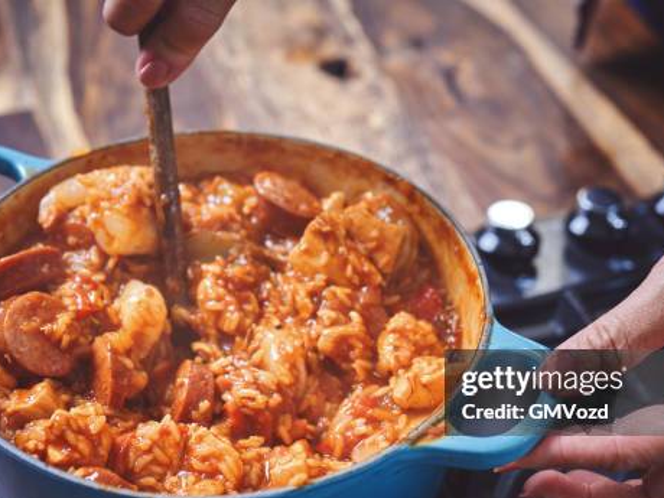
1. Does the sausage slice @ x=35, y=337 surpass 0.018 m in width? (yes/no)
Yes
